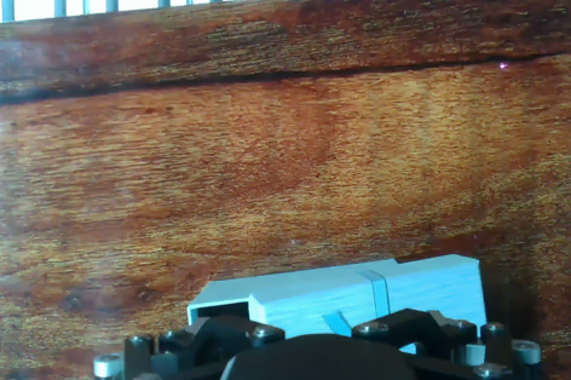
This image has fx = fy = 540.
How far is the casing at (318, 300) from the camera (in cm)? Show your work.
True size ≈ 19.1 cm
Endpoints: (186, 310), (482, 288)
Size in pixels = √((482 − 186)² + (310 − 288)²) = 297 px
Depth = focal length × true size ÷ size in pixels = 540 × 19.1 ÷ 297 = 34.7 cm
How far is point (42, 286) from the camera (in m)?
0.42
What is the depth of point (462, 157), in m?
0.43
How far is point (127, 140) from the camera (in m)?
0.42
